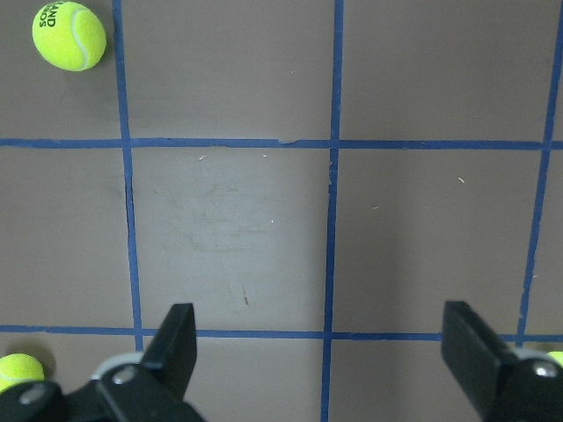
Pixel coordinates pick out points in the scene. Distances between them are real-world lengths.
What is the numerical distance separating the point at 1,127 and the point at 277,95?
12.74 inches

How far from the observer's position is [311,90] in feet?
1.516

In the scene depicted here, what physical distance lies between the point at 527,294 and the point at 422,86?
0.287 m

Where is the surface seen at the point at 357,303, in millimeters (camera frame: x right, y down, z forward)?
(86, 117, 514)

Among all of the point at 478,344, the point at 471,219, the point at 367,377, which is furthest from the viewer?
the point at 367,377

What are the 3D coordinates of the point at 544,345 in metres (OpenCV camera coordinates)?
(0.325, 0.173, 0.520)

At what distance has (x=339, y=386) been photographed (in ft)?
1.764

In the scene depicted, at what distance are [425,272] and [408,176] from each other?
4.81 inches

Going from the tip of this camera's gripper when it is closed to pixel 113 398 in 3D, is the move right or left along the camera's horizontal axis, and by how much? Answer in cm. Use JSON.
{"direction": "left", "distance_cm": 5.0}

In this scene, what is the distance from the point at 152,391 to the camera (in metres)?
0.093

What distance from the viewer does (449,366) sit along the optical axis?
138mm

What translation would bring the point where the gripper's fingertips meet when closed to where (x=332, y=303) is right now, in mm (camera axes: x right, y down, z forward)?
(44, 79, 355)

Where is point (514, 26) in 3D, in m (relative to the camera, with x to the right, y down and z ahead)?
(0.245, -0.199, 0.445)

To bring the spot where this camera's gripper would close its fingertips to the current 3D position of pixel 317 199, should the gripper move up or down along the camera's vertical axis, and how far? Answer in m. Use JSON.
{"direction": "up", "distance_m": 0.051}

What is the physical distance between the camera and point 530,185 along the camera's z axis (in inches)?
18.89

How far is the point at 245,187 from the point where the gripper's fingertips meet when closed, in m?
0.339

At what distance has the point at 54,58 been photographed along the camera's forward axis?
0.410m

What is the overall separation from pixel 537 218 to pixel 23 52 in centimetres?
62.3

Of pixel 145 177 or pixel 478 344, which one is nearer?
pixel 478 344

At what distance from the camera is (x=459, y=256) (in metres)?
0.499

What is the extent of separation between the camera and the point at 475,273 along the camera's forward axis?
503 millimetres

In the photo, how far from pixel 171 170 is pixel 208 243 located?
3.84 inches

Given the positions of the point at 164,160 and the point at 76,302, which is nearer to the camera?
the point at 164,160

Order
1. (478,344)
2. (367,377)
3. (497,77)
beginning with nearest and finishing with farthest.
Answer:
(478,344), (497,77), (367,377)

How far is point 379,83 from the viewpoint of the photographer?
0.459 metres

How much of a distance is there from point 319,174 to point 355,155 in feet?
0.154
